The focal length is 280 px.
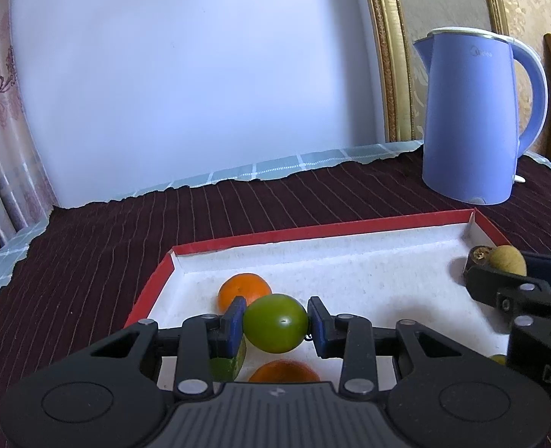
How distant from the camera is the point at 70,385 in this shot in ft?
0.16

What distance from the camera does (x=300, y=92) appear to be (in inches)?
28.24

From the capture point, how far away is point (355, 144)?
2.559 ft

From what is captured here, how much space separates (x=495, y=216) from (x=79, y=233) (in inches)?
26.25

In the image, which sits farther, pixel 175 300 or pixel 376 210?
pixel 376 210

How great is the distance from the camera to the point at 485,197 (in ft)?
1.00

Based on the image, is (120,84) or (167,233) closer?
(167,233)

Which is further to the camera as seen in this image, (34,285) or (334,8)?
(334,8)

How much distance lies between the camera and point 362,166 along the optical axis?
456 mm

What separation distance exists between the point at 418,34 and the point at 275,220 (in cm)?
59.9

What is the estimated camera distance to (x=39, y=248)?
0.43 m

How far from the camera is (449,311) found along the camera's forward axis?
0.612 ft

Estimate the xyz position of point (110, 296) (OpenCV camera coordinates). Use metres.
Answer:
(-0.188, 0.081, 0.278)

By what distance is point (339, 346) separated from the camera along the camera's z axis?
0.325 ft

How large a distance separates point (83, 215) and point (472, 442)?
674 mm

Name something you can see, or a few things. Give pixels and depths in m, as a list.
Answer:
- tray (355,263): 0.257 m
- green round fruit (276,323): 0.125 m
- orange fruit (244,288): 0.208 m

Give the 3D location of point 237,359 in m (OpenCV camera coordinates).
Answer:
(-0.025, 0.088, 0.169)

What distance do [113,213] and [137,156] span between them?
420 mm
